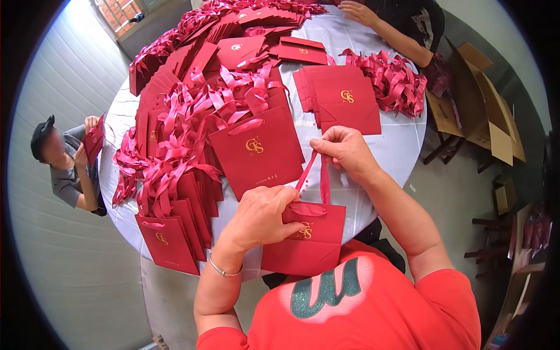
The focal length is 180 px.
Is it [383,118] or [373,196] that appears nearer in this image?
[373,196]

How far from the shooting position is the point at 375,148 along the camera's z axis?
0.339m

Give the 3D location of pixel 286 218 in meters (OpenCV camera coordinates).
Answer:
(0.004, 0.072, 0.305)

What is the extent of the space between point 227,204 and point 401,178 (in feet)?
1.175

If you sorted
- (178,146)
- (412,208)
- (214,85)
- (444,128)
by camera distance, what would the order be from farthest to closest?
1. (444,128)
2. (214,85)
3. (178,146)
4. (412,208)

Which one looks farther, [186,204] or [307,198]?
[307,198]

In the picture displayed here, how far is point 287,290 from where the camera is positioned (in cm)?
24.7

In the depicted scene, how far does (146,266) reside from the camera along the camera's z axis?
44.32 inches

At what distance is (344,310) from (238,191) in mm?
270

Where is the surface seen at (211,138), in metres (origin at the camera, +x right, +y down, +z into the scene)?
(-0.131, -0.070, 0.299)

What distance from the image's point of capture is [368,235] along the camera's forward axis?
0.473 meters

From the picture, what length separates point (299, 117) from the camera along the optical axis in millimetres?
378

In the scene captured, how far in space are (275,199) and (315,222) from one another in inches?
3.96

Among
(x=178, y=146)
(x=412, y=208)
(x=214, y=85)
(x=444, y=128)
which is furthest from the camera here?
(x=444, y=128)

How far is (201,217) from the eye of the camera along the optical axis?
294 millimetres

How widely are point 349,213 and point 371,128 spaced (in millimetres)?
189

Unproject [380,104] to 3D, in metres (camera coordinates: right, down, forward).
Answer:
(0.230, -0.174, 0.357)

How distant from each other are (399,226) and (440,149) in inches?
48.73

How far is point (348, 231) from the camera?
0.306 metres

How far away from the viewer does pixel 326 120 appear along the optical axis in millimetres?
349

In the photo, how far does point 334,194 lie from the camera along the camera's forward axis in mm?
327

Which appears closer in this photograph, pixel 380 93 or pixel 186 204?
pixel 186 204

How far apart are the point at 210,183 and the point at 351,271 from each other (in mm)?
291
